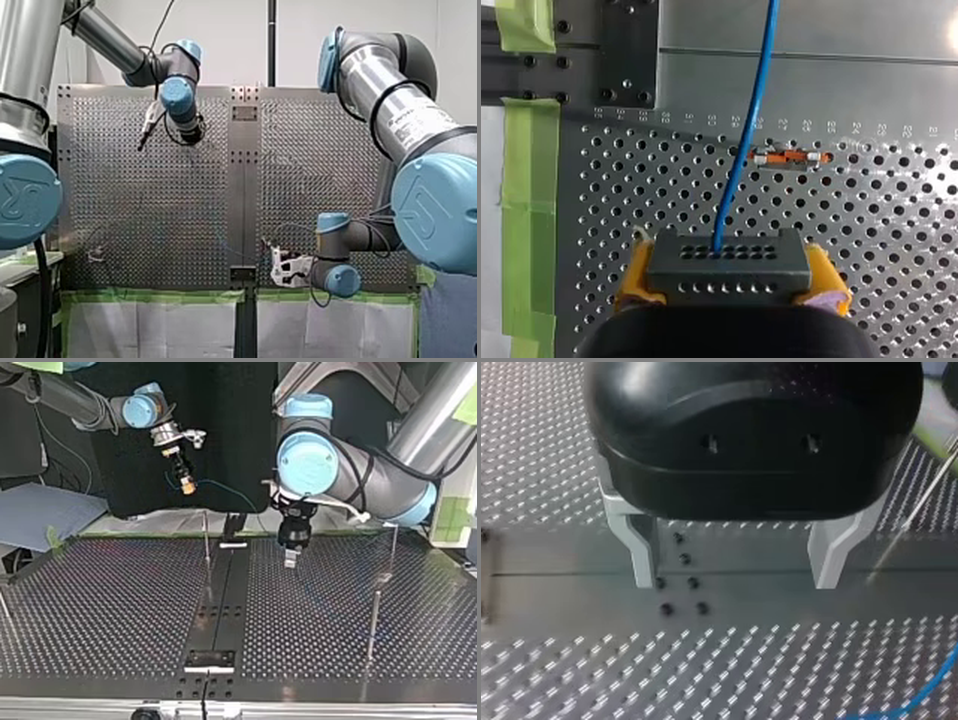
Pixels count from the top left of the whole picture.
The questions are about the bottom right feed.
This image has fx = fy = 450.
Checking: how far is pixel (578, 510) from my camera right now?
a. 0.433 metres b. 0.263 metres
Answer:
a.
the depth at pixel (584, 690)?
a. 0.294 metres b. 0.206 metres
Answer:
a.
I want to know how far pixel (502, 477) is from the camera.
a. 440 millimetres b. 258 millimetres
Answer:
a.
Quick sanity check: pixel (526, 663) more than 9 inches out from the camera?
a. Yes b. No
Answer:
a.
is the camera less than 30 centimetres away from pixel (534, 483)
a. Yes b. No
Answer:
b.
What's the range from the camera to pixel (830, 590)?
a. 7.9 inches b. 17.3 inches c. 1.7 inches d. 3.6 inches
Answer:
b.
